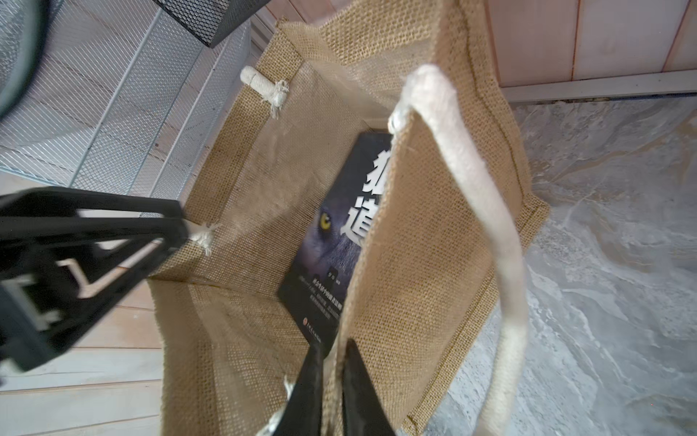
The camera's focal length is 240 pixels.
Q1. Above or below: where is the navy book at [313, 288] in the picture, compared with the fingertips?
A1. Above.

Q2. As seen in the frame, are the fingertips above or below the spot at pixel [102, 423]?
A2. Above.

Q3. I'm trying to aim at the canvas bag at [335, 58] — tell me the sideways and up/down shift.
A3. 0 cm to the left, 10 cm up.

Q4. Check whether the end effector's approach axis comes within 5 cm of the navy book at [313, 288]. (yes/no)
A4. No.

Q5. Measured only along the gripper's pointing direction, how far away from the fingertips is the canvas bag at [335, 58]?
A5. Approximately 14 cm.

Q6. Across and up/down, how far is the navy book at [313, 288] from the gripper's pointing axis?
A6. 2 cm to the left, 8 cm down.

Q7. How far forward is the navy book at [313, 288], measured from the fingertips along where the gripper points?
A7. Approximately 13 cm.

